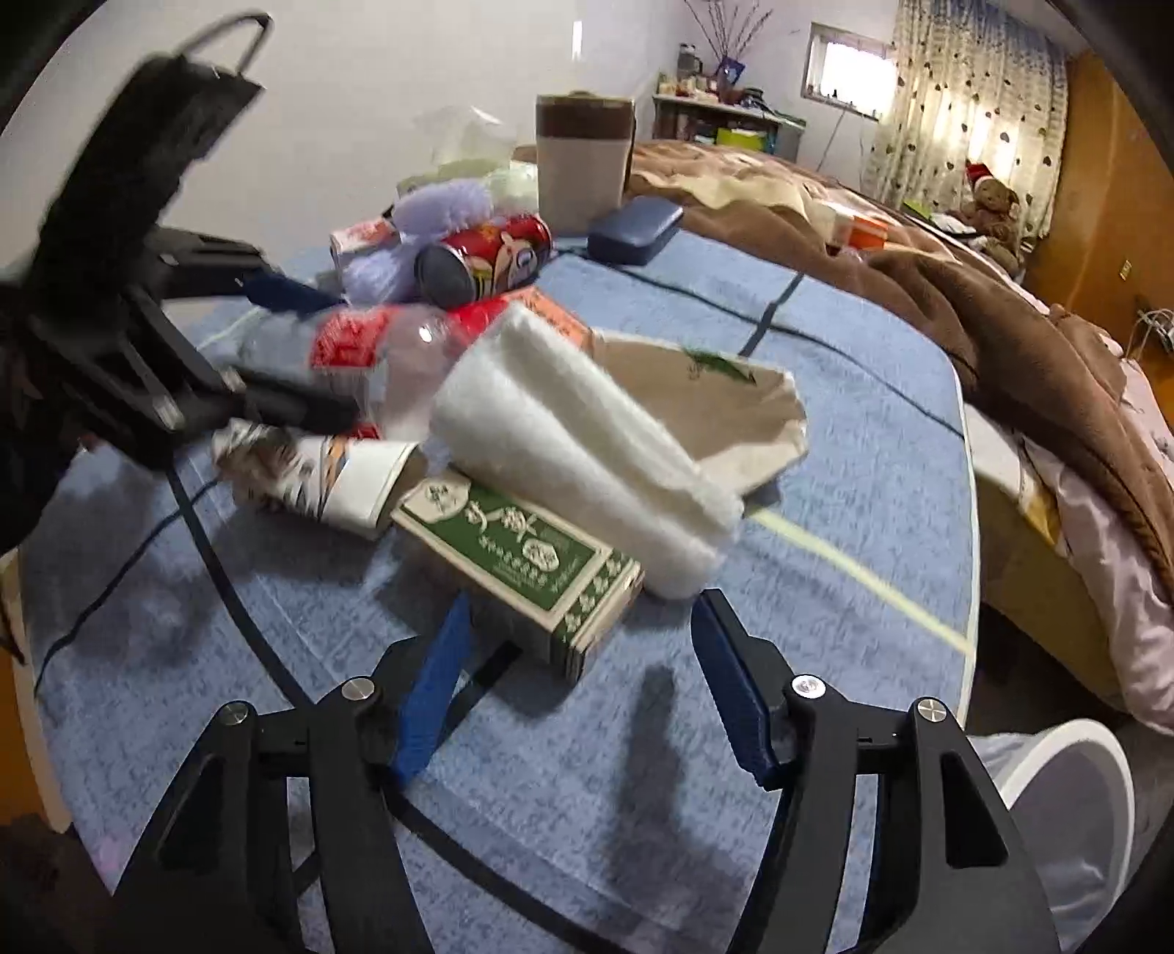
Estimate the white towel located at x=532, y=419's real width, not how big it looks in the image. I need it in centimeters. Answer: approx. 4 cm
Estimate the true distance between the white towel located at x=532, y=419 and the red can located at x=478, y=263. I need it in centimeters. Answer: approx. 16 cm
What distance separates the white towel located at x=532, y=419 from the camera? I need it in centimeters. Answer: approx. 13 cm
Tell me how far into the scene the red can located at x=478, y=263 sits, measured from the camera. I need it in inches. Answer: approx. 9 in
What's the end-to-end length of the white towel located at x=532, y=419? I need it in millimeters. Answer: approx. 100 mm
